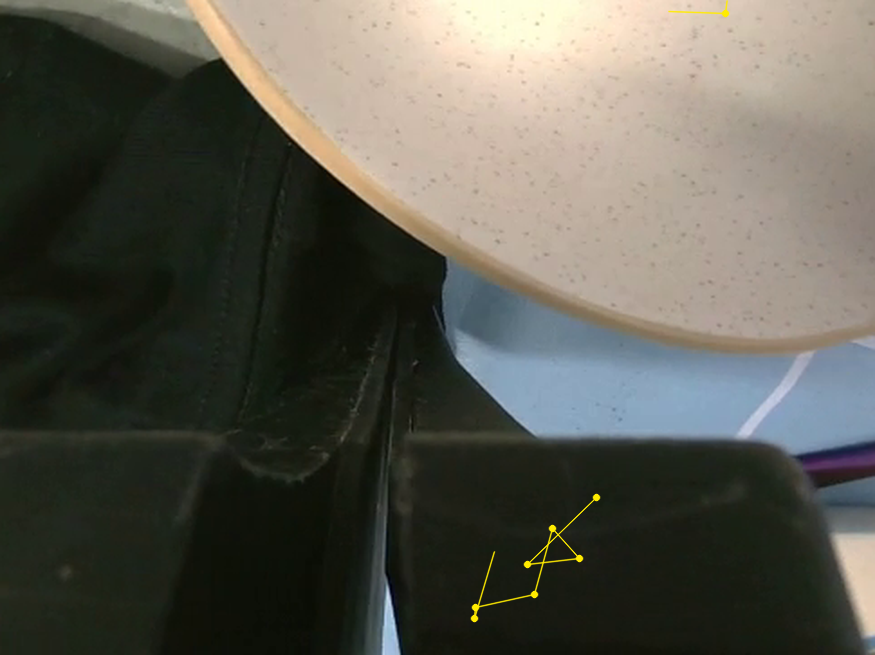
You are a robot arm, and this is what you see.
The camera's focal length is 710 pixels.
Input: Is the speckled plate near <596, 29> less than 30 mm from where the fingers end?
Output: nope
